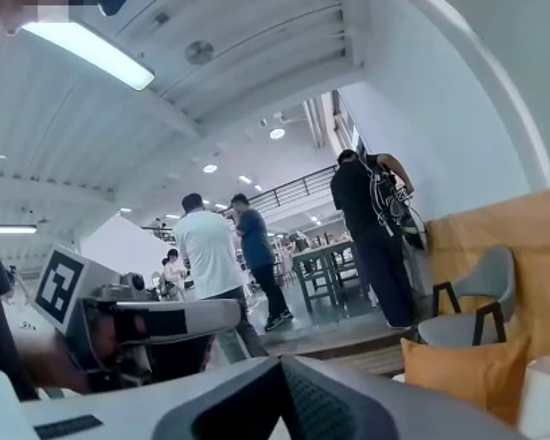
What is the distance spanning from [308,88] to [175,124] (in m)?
1.401

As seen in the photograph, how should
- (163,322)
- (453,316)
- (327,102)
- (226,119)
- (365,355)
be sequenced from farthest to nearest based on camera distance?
1. (327,102)
2. (226,119)
3. (365,355)
4. (453,316)
5. (163,322)

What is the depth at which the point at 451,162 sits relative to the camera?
106.1 centimetres

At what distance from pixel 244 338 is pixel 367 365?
1.023 meters

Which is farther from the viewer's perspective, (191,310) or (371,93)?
(371,93)

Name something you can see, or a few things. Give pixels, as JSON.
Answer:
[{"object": "strip light", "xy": [89, 54]}]

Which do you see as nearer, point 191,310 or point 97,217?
point 191,310

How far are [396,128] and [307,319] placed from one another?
2.266 m

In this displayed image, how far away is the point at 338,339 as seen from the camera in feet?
5.112

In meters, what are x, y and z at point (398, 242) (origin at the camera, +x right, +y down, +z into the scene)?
(0.991, 0.157, 1.463)

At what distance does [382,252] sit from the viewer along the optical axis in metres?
1.471

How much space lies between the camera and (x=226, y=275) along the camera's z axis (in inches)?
58.42

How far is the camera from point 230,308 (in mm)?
151

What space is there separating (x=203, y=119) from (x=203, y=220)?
1426 mm

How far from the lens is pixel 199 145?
2333 millimetres

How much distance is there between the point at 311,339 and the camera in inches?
67.44

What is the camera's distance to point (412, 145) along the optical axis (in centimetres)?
151.6

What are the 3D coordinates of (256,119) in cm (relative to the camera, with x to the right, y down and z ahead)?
(-21.1, -113.6, 221.7)
